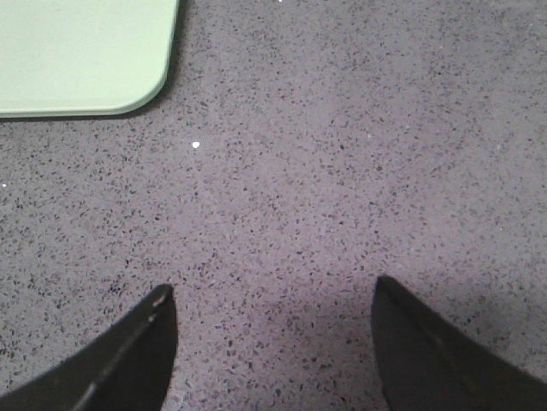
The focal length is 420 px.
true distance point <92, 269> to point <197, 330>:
7.2 centimetres.
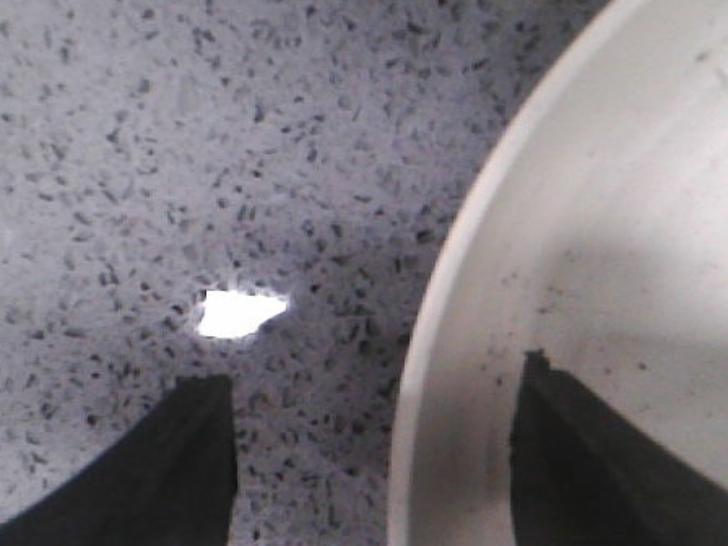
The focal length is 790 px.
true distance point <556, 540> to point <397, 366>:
4.2 centimetres.
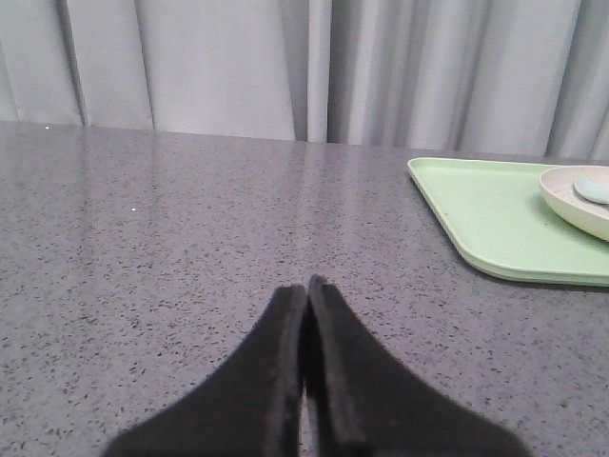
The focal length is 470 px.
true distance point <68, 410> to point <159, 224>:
18.9 centimetres.
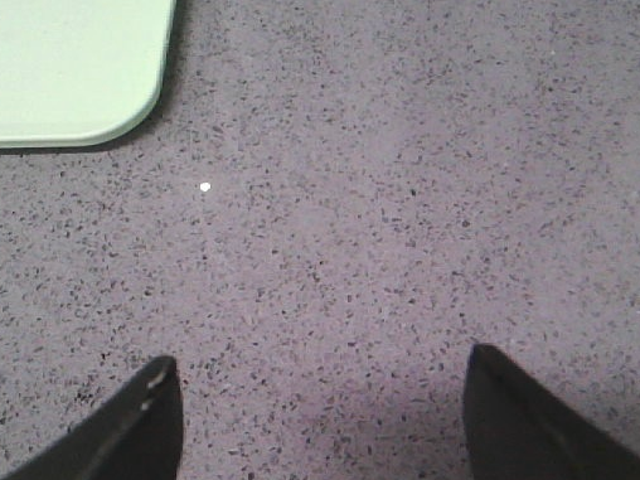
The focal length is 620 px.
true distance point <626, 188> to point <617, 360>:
7.9 centimetres.
